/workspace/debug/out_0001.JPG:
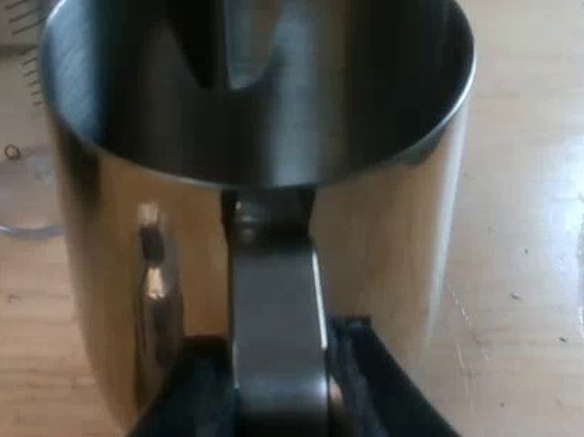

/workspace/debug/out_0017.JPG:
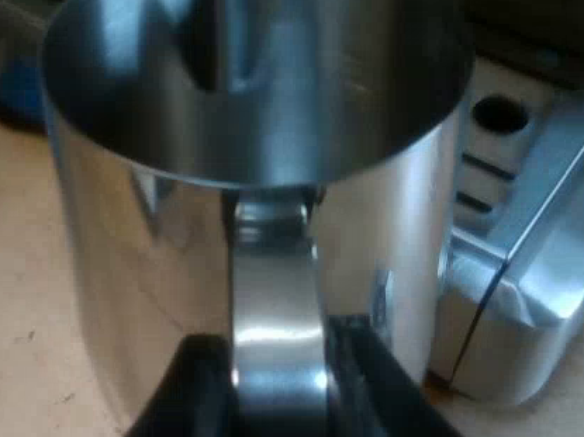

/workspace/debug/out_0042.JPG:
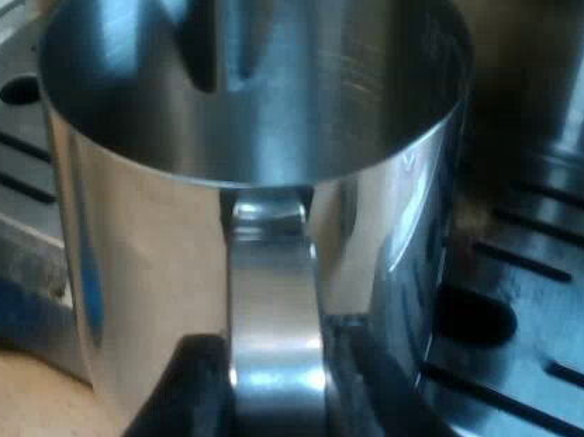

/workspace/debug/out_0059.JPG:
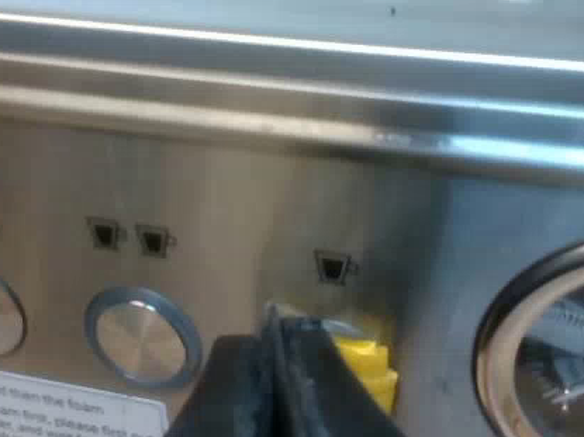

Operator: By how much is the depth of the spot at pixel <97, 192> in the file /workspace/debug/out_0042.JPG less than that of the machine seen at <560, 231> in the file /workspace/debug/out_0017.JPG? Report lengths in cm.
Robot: 11.5
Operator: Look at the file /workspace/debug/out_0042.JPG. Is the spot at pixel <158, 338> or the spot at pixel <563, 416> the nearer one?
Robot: spot at pixel <158, 338>
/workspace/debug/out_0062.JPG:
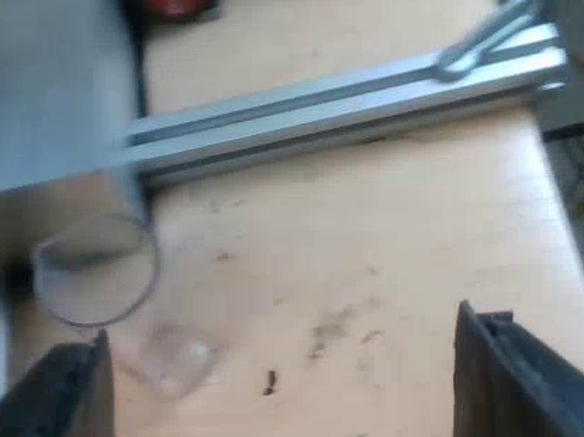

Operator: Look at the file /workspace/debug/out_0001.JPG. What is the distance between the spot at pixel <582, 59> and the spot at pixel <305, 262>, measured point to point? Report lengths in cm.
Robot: 22.5
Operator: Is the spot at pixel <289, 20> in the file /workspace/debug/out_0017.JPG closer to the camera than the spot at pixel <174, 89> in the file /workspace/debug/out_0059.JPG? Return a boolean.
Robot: false
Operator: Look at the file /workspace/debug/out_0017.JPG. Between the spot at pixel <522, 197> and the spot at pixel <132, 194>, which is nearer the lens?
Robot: spot at pixel <132, 194>
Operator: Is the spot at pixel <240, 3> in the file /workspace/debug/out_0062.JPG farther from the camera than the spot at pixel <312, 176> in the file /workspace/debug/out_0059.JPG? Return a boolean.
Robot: true
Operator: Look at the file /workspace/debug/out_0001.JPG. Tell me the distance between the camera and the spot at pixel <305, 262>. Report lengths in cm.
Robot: 11.9
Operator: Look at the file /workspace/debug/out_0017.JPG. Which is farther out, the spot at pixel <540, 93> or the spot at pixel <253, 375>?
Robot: spot at pixel <540, 93>
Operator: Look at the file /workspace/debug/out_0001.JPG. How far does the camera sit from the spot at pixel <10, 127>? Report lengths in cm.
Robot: 22.5
